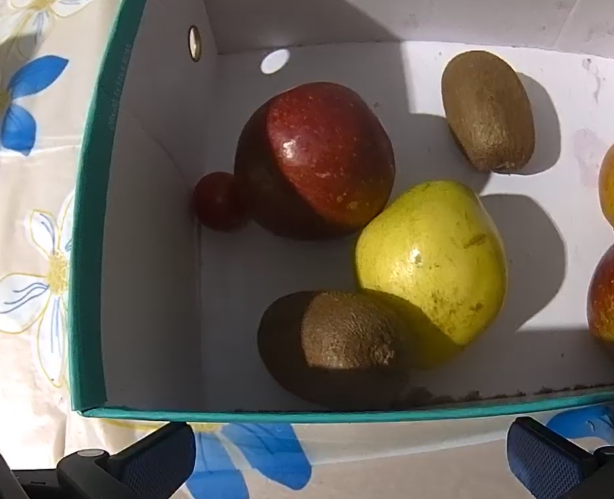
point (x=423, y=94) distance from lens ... 25 centimeters
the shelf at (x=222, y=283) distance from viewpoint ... not in frame
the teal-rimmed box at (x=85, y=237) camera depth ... 12 centimeters
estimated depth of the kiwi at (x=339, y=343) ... 15 centimeters
